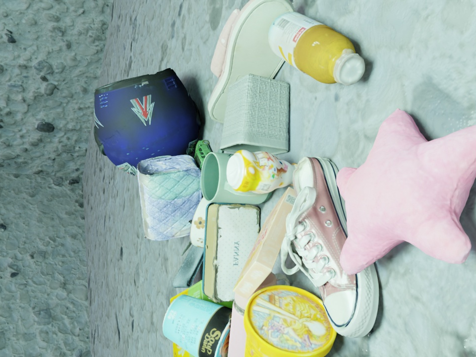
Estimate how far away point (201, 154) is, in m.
1.009
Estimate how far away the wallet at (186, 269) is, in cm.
100.2
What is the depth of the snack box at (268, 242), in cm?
65.1
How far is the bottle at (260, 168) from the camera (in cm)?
67.7
